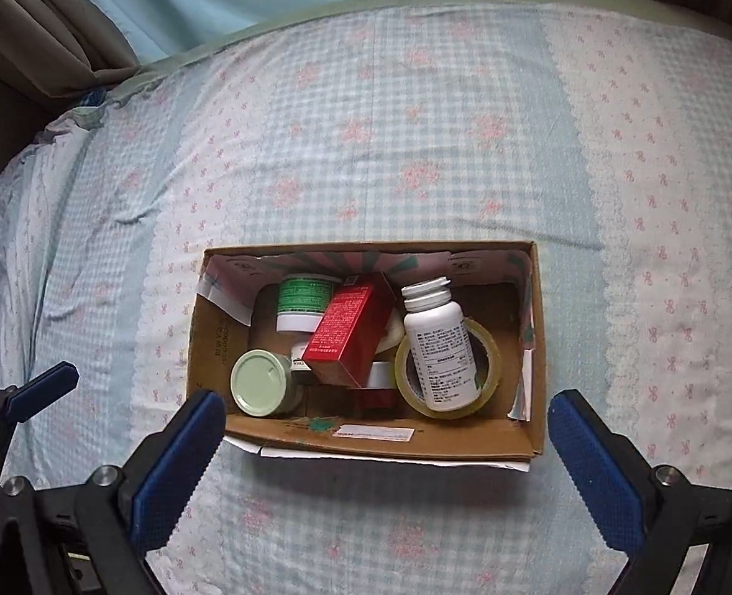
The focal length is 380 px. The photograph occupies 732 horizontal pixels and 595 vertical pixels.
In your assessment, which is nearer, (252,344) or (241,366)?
(241,366)

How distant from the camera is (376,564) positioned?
1.086 feet

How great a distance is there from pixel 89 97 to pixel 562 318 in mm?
1137

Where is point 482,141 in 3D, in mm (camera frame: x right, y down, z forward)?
(135, -183, 406)

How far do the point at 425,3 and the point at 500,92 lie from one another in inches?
9.58

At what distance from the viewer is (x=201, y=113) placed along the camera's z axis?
565 millimetres

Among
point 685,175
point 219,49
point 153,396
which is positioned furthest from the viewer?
point 219,49

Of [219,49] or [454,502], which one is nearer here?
[454,502]

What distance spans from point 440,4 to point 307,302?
1.709 feet

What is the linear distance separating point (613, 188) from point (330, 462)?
431 millimetres

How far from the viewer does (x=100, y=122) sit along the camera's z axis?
27.03 inches

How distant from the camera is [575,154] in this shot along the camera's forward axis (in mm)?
371

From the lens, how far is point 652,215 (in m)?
0.33

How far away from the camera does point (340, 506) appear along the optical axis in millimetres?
359

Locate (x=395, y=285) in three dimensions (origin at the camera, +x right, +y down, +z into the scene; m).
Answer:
(0.030, -0.012, 0.383)

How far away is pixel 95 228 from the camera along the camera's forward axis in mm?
592

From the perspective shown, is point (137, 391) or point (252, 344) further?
point (137, 391)

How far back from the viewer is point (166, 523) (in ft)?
0.24

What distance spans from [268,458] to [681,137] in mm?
642

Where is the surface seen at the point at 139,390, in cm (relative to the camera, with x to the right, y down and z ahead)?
(-32.7, 13.4, 46.9)

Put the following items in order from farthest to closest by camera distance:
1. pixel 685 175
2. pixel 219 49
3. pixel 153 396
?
pixel 219 49, pixel 153 396, pixel 685 175

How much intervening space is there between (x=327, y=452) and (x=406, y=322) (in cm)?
12.3

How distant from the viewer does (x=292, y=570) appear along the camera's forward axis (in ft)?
1.14
